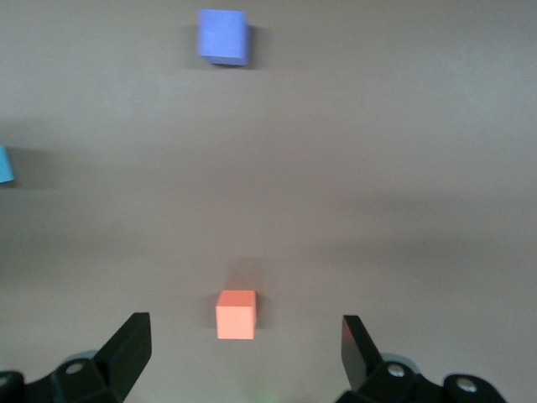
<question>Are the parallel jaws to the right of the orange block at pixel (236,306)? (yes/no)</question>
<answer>yes</answer>
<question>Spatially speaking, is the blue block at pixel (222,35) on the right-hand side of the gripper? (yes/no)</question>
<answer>no</answer>
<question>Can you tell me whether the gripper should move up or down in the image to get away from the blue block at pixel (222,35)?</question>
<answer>down</answer>
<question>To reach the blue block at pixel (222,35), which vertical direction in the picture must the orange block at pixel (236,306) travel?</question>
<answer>up</answer>
